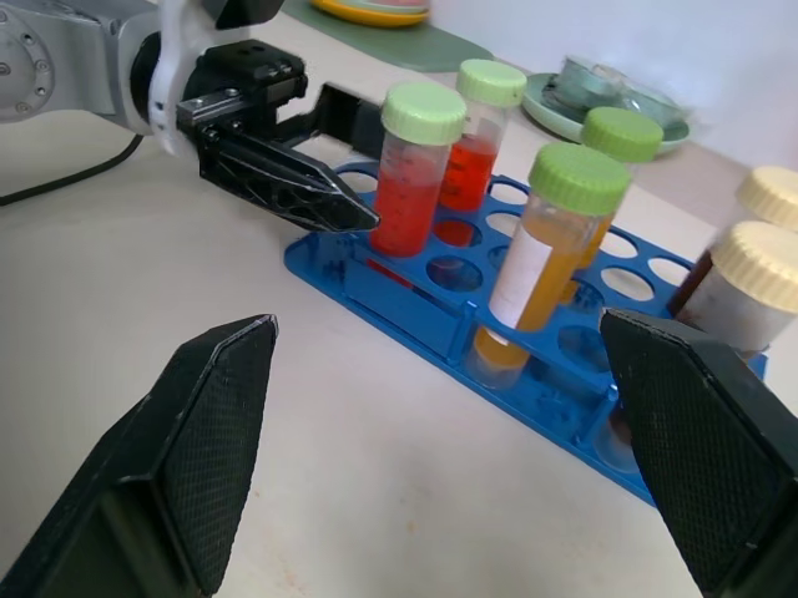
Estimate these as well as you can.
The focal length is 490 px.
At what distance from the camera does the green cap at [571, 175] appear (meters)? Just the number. 0.171
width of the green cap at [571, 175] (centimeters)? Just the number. 3.4
